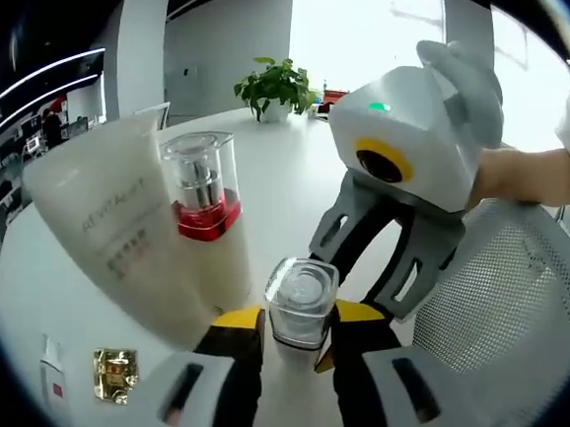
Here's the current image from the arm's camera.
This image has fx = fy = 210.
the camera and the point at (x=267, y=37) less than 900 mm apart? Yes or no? no
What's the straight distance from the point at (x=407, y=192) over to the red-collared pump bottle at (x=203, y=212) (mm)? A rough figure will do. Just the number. 107
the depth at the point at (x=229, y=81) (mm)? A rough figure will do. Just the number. 2286
